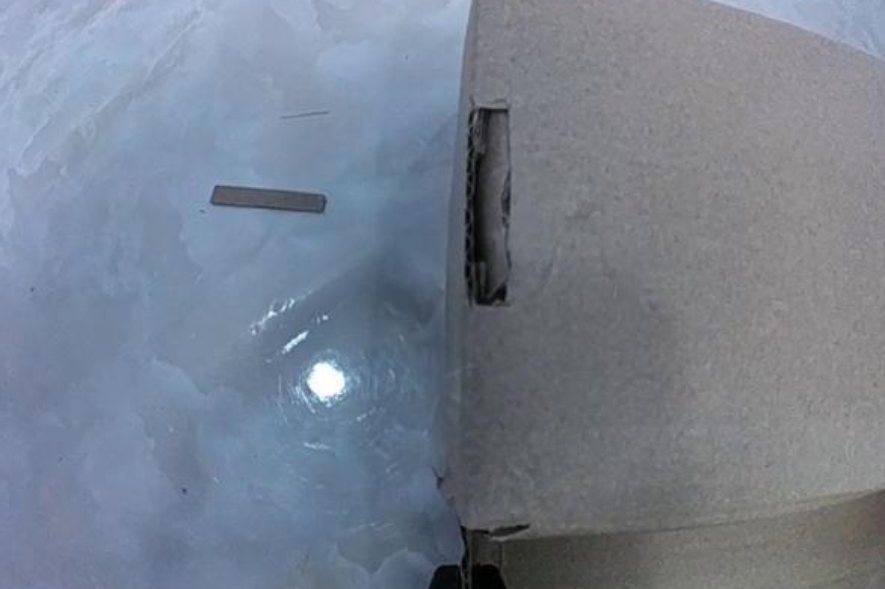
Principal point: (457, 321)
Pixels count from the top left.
[request] Assuming camera axes x right, y down, z forward, what's the position vector of the small loose cardboard strip with respect to the gripper fingertips, in cm?
[reply] (-4.8, -8.1, 2.9)
